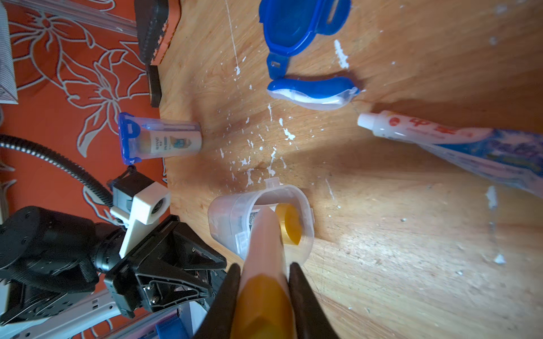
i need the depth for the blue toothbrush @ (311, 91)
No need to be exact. 7 inches
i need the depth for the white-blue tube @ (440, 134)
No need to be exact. 4 inches
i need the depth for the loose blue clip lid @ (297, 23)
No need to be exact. 8 inches
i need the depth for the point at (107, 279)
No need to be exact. 8 inches
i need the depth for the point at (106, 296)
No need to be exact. 16 inches
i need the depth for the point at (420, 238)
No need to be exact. 5 inches
